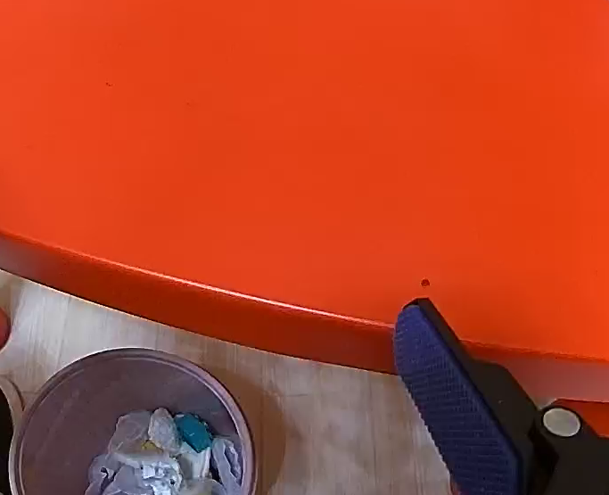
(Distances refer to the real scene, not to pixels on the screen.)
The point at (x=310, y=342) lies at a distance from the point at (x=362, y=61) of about 5.7 inches.
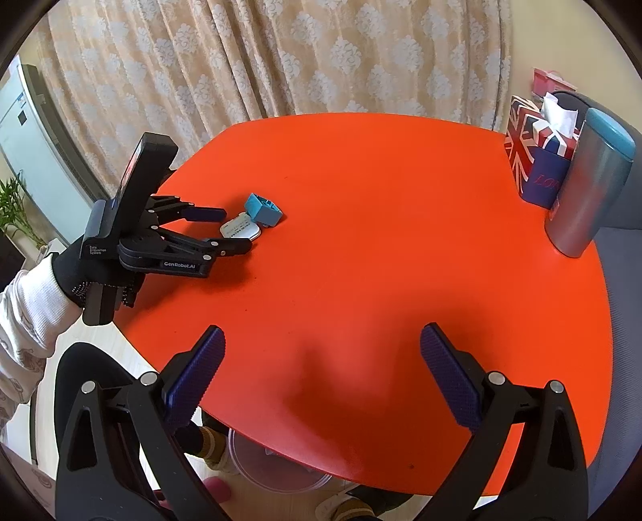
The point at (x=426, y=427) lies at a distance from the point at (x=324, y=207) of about 9.4 inches.
